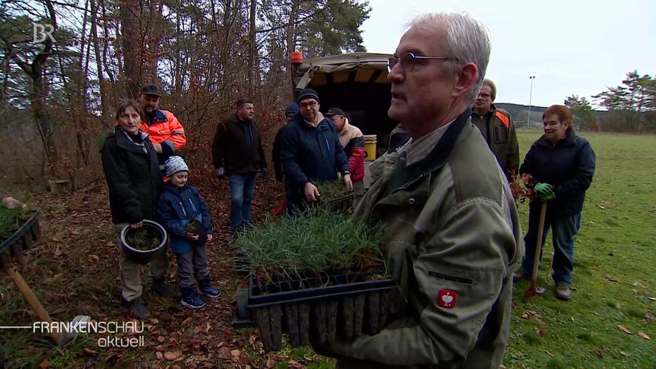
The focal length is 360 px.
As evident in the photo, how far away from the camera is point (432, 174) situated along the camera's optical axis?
1145 mm

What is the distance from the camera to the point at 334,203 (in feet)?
9.21

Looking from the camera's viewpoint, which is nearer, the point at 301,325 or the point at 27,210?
the point at 301,325

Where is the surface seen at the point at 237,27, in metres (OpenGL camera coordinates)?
(-2.42, 4.20, -9.57)

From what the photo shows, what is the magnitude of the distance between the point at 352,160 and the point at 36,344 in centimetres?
426

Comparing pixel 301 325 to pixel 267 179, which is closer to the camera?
pixel 301 325

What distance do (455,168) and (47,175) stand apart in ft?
33.3

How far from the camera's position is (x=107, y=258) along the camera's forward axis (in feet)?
16.1

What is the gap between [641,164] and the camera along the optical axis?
53.5ft

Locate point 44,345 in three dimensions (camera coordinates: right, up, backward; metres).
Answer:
(-2.52, -1.43, -3.18)

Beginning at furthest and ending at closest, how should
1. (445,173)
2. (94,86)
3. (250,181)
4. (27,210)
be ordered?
(94,86)
(250,181)
(27,210)
(445,173)

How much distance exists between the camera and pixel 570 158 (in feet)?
13.0

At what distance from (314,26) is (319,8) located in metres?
4.08

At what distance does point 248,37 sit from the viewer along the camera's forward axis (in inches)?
408

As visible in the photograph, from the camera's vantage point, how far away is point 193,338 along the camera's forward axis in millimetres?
3521

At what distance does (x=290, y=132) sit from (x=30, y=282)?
3.43m

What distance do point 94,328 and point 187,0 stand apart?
27.7 ft

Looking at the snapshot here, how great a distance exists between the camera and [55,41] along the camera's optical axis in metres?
7.05

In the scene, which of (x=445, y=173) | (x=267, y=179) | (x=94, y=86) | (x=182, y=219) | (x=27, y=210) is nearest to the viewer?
(x=445, y=173)

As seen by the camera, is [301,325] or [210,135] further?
[210,135]

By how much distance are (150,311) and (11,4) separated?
6.19m

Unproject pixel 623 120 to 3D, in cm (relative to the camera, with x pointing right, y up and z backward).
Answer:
(3610, 787, -4378)

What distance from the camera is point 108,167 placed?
11.5 ft
